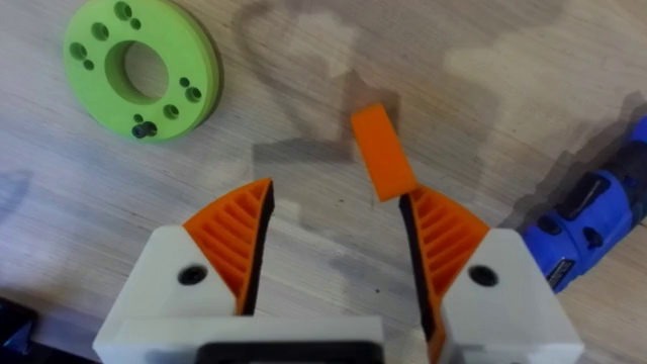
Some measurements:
| larger camera distance pixel (631, 27) or pixel (0, 211) | Pixel (0, 211). |
| est. distance pixel (577, 34) to pixel (631, 27) | 0.034 metres. |
| sensor-to-pixel (515, 195) distance | 0.285 metres. |
